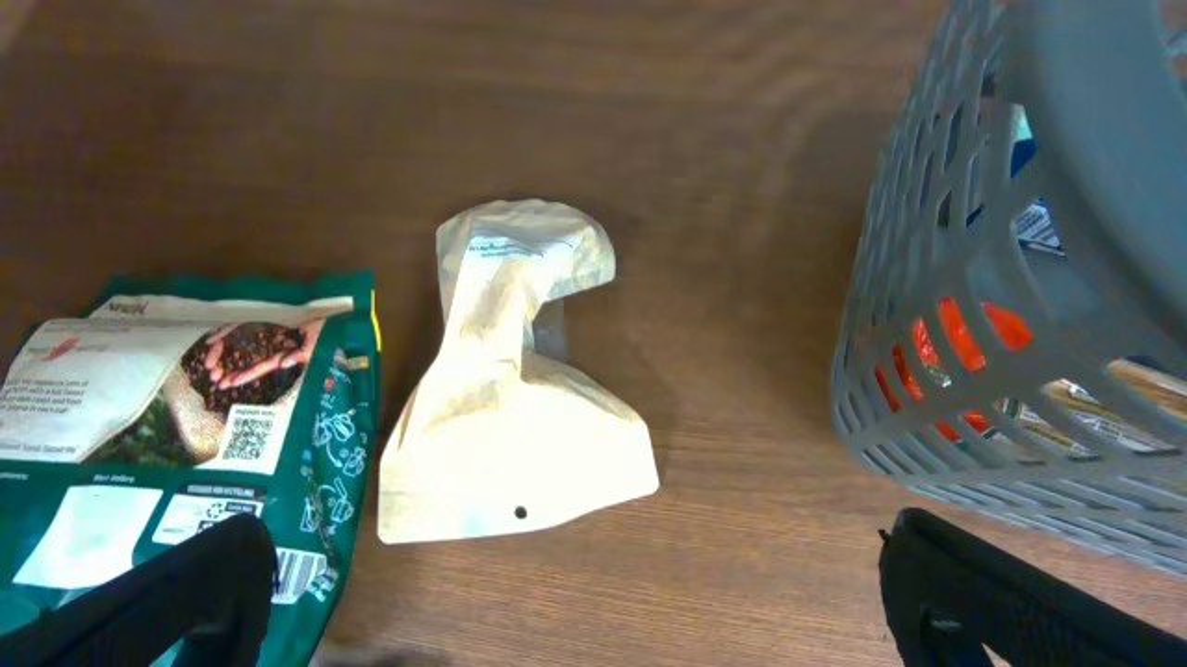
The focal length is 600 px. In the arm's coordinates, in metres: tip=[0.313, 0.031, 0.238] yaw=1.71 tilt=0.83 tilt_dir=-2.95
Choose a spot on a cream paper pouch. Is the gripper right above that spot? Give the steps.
Cream paper pouch: pixel (516, 453)
Spot straight below the gripper: (618, 560)
Gap right in the image ≈ -0.052 m
Gap up in the image ≈ 0.052 m
Image right, in the arm's axes = (cos(yaw), sin(yaw)) = (cos(1.71), sin(1.71)) = (-0.139, 0.990)
Image up, in the arm's axes = (-sin(yaw), cos(yaw)) = (-0.990, -0.139)
Move = gap right * image right + gap up * image up = -0.052 * (-0.139, 0.990) + 0.052 * (-0.990, -0.139) = (-0.044, -0.059) m
New position = tip + move = (0.313, 0.031) + (-0.044, -0.059) = (0.269, -0.028) m
Distance to move = sqrt((-0.044)^2 + (-0.059)^2) = 0.074 m
Lined up (within 0.02 m)? 0.074 >= 0.02, so no
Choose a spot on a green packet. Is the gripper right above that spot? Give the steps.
Green packet: pixel (191, 399)
Spot straight below the gripper: (618, 560)
Gap right in the image ≈ -0.213 m
Gap up in the image ≈ 0.073 m
Image right, in the arm's axes = (cos(yaw), sin(yaw)) = (cos(1.71), sin(1.71)) = (-0.139, 0.990)
Image up, in the arm's axes = (-sin(yaw), cos(yaw)) = (-0.990, -0.139)
Move = gap right * image right + gap up * image up = -0.213 * (-0.139, 0.990) + 0.073 * (-0.990, -0.139) = (-0.043, -0.221) m
New position = tip + move = (0.313, 0.031) + (-0.043, -0.221) = (0.270, -0.190) m
Distance to move = sqrt((-0.043)^2 + (-0.221)^2) = 0.225 m
Lined up (within 0.02 m)? 0.225 >= 0.02, so no
